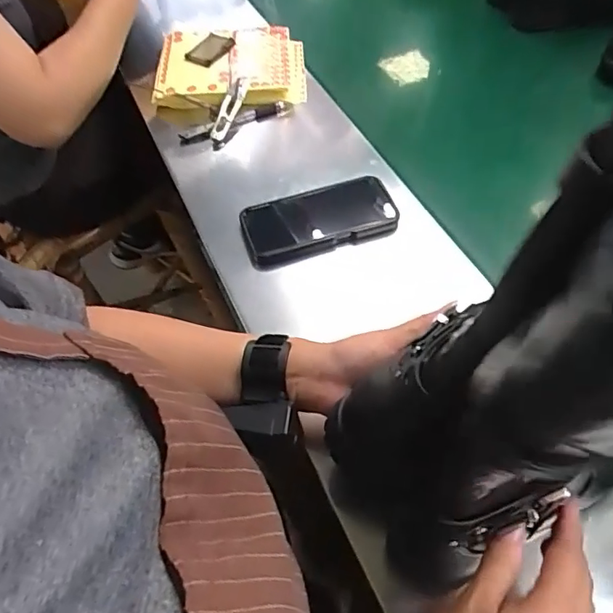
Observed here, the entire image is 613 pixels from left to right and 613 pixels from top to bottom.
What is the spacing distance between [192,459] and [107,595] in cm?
7.1

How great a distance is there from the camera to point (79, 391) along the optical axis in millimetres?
252

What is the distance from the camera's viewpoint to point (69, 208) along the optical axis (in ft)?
3.38

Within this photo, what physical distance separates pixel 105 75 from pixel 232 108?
17.5cm

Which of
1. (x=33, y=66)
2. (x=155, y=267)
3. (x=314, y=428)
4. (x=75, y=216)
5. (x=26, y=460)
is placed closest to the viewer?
(x=26, y=460)

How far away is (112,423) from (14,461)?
0.05 meters

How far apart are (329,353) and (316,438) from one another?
10.7 cm

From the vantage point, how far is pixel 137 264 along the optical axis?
1388 millimetres

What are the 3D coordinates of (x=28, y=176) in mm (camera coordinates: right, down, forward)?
(-359, -168, 712)

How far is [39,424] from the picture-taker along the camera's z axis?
0.726ft

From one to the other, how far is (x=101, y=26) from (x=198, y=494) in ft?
2.13

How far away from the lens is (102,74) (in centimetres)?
71.3

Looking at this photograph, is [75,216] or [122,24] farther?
[75,216]

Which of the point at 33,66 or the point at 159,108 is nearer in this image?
the point at 33,66

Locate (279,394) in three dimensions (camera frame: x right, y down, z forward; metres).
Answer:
(-0.021, 0.068, 0.408)

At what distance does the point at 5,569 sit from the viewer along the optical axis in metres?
0.17

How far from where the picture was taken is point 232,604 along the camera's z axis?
0.716 feet

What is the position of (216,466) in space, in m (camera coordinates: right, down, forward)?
(-0.045, 0.081, 0.269)

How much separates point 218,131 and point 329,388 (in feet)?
1.42

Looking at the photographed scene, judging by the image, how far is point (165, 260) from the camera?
1.39 m

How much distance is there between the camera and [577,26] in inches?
33.92

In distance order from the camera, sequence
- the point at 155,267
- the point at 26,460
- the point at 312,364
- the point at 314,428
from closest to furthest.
1. the point at 26,460
2. the point at 312,364
3. the point at 314,428
4. the point at 155,267
